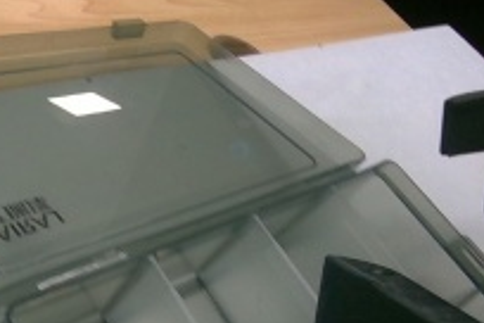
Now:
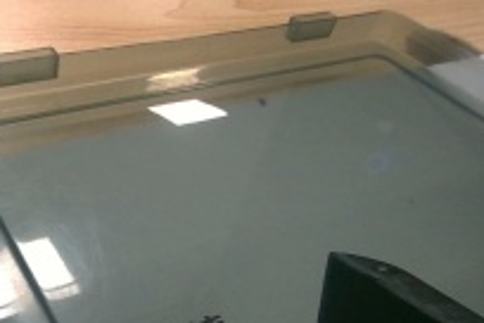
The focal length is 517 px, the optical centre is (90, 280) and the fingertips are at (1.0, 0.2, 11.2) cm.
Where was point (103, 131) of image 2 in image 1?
out of view
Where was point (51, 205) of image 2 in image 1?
out of view
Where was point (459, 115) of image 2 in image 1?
[222, 93]
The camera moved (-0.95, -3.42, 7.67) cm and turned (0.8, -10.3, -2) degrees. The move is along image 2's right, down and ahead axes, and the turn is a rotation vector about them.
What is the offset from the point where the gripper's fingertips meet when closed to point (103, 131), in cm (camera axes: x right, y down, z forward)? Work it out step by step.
Same point in image 1: out of view, so can't triangulate
Depth by eye ≈ 15.2 cm
Right of the camera = (x − centre x) × depth / focal length = (103 − 90) × 15.2 / 517 = 0.4 cm
Down from the camera = (y − centre y) × depth / focal length = (131 − 280) × 15.2 / 517 = -4.4 cm
From the fingertips = (right, down, depth) − fingertips = (0.4, -4.4, 15.2) − (1.0, 0.2, 11.2) = (-0.6, -4.6, 4.0) cm
If I closed now, would that point be between the fingertips? no
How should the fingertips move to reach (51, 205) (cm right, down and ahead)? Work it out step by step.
Same point in image 1: out of view, so can't triangulate
Depth by eye ≈ 13.3 cm
Right of the camera = (x − centre x) × depth / focal length = (51 − 90) × 13.3 / 517 = -1.0 cm
Down from the camera = (y − centre y) × depth / focal length = (205 − 280) × 13.3 / 517 = -1.9 cm
From the fingertips = (right, down, depth) − fingertips = (-1.0, -1.9, 13.3) − (1.0, 0.2, 11.2) = (-2.0, -2.1, 2.1) cm
If I closed now, would that point be between the fingertips? no
